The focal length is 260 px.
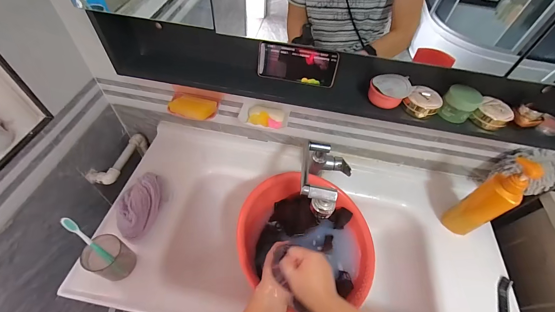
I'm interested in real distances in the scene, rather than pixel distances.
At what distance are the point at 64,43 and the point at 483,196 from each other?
43.37 inches

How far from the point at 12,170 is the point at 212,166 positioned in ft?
1.54

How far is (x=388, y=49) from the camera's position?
817 millimetres

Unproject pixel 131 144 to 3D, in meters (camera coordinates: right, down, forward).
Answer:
(-0.526, -0.042, 0.924)

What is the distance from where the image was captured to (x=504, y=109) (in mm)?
521

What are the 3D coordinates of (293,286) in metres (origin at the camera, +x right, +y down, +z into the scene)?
(0.025, 0.209, 0.412)

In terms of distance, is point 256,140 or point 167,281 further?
point 256,140

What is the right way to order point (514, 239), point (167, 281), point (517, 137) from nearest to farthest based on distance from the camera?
point (517, 137) < point (167, 281) < point (514, 239)

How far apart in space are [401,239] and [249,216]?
1.455 ft

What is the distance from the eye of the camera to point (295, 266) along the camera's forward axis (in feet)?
1.40

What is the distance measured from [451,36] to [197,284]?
2703mm

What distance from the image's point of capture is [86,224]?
85.4 cm

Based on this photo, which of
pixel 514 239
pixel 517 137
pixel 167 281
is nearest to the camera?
pixel 517 137

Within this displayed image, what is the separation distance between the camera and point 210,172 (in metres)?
0.78

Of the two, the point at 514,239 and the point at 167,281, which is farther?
the point at 514,239

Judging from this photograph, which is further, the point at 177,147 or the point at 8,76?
the point at 177,147

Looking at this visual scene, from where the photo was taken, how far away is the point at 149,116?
2.889 feet

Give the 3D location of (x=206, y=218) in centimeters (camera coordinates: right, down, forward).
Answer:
(-20.8, 18.3, 75.6)

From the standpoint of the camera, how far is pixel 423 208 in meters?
0.74

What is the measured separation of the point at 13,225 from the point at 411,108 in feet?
3.18

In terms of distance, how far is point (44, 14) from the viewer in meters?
0.60

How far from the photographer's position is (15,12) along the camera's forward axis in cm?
54.0

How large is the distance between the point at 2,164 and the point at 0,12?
33.0cm
